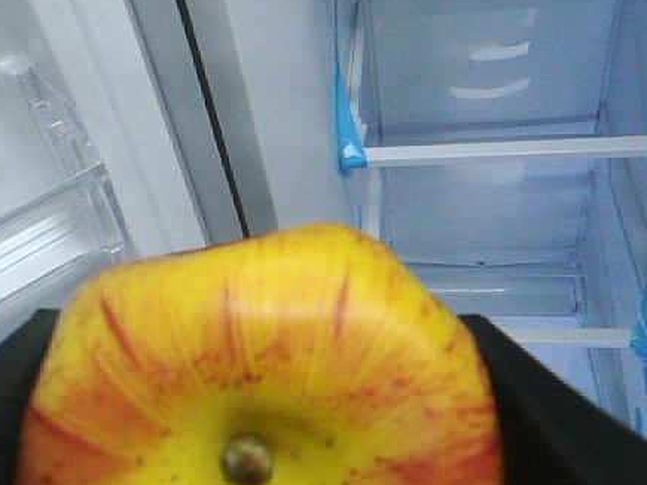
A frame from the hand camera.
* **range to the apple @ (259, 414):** 8.8 centimetres.
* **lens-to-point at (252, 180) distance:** 40.2 centimetres.
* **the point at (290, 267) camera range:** 9.0 centimetres.
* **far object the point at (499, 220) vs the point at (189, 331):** The point at (499, 220).
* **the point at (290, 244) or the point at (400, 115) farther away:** The point at (400, 115).
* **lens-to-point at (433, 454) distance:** 8.2 centimetres.
